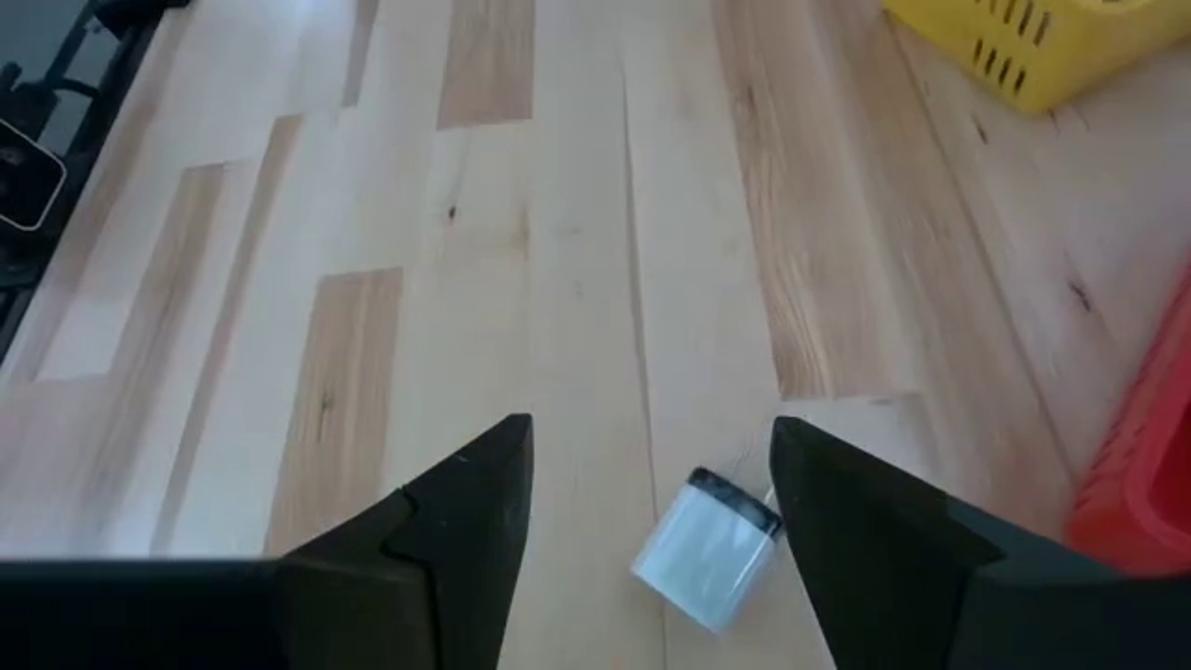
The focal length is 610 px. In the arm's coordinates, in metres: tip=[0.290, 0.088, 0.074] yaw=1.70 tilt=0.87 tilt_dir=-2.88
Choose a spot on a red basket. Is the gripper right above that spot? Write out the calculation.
Red basket: pixel (1130, 518)
Where the gripper would land: (670, 513)
Error right in the picture ≈ 0.092 m
Error up in the picture ≈ -0.010 m
Picture right, in the arm's axes = (cos(yaw), sin(yaw)) = (cos(1.70), sin(1.70)) = (-0.129, 0.992)
Picture up, in the arm's axes = (-sin(yaw), cos(yaw)) = (-0.992, -0.129)
Move = error right × picture right + error up × picture up = 0.092 × (-0.129, 0.992) + (-0.010) × (-0.992, -0.129) = (-0.002, 0.093) m
New position = tip + move = (0.290, 0.088) + (-0.002, 0.093) = (0.288, 0.181) m
Length of the move = √((-0.002)² + 0.093²) = 0.093 m
Lined up (within 0.02 m)? 0.093 ≥ 0.02, so no
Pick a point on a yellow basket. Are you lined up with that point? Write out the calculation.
Yellow basket: pixel (1039, 47)
Where the gripper would land: (670, 513)
Error right in the picture ≈ 0.136 m
Error up in the picture ≈ 0.152 m
Picture right, in the arm's axes = (cos(yaw), sin(yaw)) = (cos(1.70), sin(1.70)) = (-0.129, 0.992)
Picture up, in the arm's axes = (-sin(yaw), cos(yaw)) = (-0.992, -0.129)
Move = error right × picture right + error up × picture up = 0.136 × (-0.129, 0.992) + 0.152 × (-0.992, -0.129) = (-0.168, 0.115) m
New position = tip + move = (0.290, 0.088) + (-0.168, 0.115) = (0.122, 0.203) m
Length of the move = √((-0.168)² + 0.115²) = 0.204 m
Lined up (within 0.02 m)? 0.204 ≥ 0.02, so no
